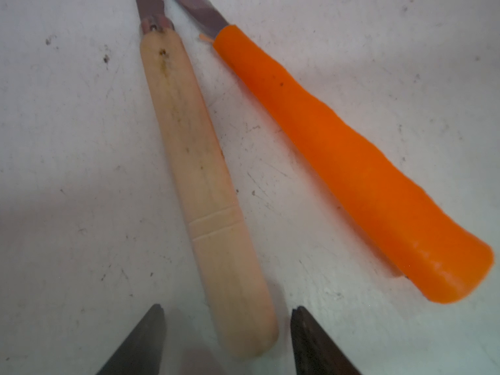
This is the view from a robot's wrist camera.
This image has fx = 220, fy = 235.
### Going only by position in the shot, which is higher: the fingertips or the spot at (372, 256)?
the spot at (372, 256)

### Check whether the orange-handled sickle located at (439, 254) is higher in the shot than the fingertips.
yes

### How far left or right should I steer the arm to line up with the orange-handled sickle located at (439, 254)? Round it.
8 centimetres to the right

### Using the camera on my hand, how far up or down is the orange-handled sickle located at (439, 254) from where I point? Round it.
3 centimetres up

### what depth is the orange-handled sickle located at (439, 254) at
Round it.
8 centimetres

